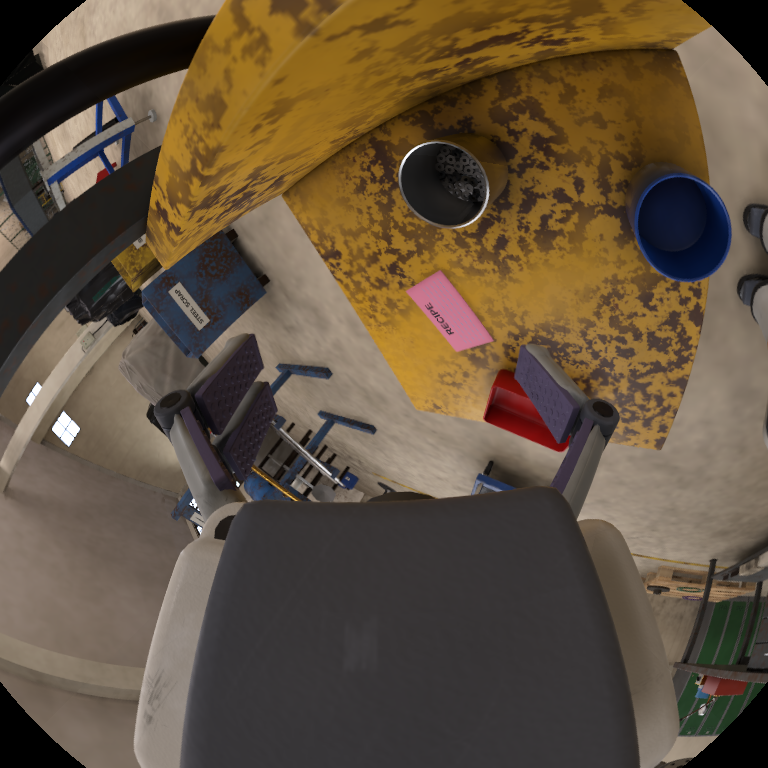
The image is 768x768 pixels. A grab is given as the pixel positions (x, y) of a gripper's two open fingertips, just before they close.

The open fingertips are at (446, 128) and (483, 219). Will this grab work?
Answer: Yes

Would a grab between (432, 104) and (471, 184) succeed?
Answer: No

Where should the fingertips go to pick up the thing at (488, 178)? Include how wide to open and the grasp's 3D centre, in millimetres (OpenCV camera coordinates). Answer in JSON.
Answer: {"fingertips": [[444, 133], [493, 204]], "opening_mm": 90, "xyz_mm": [86, -216, 229]}

